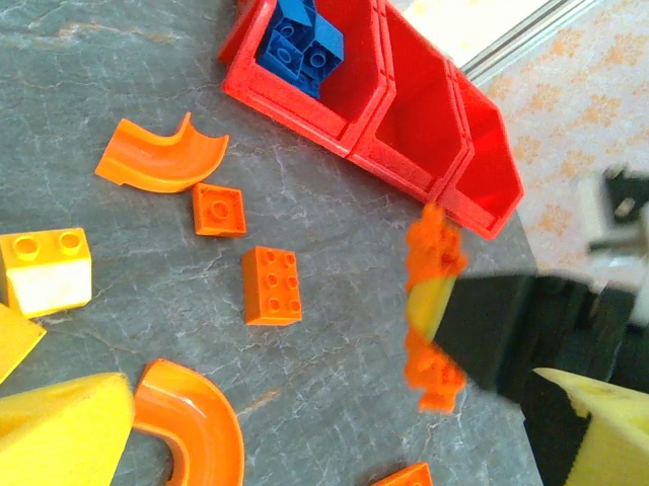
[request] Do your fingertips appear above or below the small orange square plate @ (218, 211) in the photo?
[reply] below
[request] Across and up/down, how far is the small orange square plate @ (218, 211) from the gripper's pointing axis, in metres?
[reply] left 0.071 m, down 0.023 m
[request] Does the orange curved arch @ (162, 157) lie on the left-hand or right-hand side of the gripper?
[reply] left
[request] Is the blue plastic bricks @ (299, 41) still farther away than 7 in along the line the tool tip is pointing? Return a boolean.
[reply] true
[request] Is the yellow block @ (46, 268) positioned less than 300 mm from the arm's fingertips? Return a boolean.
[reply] true
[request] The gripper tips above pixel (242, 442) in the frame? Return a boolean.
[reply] true
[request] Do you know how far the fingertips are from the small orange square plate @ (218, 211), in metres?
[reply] 0.191 m
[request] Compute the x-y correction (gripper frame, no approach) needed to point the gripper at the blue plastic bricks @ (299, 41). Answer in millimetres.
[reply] left 23 mm, up 81 mm
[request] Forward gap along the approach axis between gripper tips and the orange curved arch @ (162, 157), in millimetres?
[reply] 172 mm
